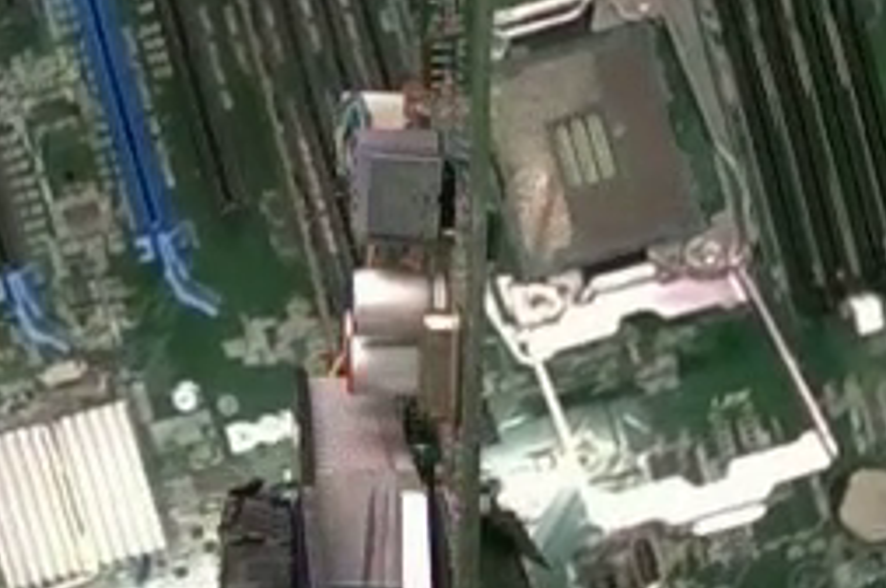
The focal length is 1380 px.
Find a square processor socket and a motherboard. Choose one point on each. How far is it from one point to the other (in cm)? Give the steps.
Square processor socket: pixel (597, 176), depth ≈ 36.9 cm
Motherboard: pixel (43, 33), depth ≈ 36.9 cm
Gap across the image ≈ 15.3 cm
Depth gap = 36.9 - 36.9 = 0.0 cm
Total distance = √(gap across the image² + depth gap²) = √(15.3² + 0.0²) = 15.3 cm
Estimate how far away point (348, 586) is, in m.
0.120
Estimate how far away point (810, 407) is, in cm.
32.6
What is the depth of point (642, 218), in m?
0.368
